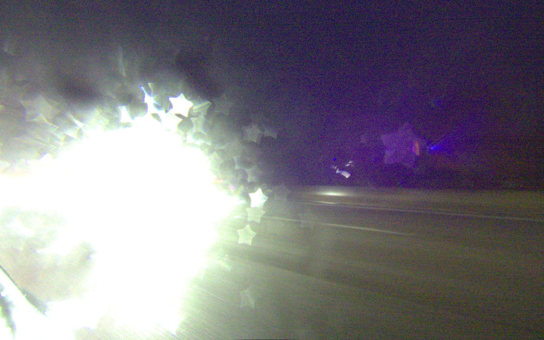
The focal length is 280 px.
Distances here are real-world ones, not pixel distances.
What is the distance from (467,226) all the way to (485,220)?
1.19 metres

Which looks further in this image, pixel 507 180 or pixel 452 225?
pixel 507 180

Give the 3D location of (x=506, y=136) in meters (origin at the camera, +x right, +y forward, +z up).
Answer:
(25.65, 30.36, 3.42)

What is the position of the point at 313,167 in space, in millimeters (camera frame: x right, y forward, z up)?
(7343, 45774, 179)

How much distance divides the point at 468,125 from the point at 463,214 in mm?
28069

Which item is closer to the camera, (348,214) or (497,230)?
(497,230)

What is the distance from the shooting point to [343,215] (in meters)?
9.28

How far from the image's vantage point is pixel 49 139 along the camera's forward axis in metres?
3.64

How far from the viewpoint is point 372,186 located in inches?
470

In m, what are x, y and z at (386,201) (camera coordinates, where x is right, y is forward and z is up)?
(4.79, 11.42, -1.26)

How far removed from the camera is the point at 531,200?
875 centimetres

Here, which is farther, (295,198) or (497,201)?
(295,198)

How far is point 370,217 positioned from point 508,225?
3.29 metres

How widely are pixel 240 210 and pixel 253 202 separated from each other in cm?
263

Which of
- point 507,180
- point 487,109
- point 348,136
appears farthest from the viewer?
point 348,136

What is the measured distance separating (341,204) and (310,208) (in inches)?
88.5

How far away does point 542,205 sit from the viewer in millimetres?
8567

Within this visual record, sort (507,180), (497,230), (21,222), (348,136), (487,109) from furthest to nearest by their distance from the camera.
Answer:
(348,136), (487,109), (507,180), (21,222), (497,230)

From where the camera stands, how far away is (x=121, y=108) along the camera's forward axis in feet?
4.83

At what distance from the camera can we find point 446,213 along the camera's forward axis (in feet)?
30.8

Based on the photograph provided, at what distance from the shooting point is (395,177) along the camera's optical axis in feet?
37.3

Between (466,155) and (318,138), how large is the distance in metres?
20.7

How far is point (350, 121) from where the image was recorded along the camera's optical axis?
4275 centimetres
